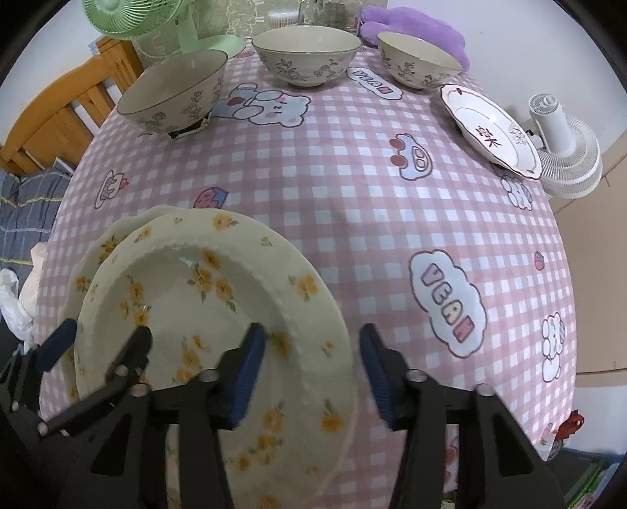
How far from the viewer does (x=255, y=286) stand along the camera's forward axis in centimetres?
11.7

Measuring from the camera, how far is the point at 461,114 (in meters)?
0.238

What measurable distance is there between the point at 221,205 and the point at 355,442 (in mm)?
214

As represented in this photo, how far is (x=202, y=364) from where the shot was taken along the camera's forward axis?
0.130m

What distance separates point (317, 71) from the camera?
7.62 inches

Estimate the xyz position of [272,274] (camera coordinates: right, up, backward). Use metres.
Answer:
(-0.018, -0.003, -0.115)

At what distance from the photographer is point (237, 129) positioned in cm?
21.6

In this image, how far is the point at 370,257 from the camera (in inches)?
7.05

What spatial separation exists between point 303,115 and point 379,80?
15.3cm

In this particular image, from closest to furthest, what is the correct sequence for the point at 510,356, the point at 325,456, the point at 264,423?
the point at 325,456
the point at 264,423
the point at 510,356

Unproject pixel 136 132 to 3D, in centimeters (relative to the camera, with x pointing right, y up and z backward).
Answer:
(-23.5, 18.4, -22.2)

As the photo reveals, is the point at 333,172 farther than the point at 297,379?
Yes

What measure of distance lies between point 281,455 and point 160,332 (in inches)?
4.26

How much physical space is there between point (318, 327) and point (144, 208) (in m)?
0.202

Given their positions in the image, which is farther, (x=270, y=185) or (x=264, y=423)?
(x=270, y=185)

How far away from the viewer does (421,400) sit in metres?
0.061

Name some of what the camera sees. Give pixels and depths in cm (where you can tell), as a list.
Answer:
- white fan [568, 156]
- pink checked tablecloth [352, 195]: 19.5 cm
- green fan [129, 15]

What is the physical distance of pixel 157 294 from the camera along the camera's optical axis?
5.44 inches
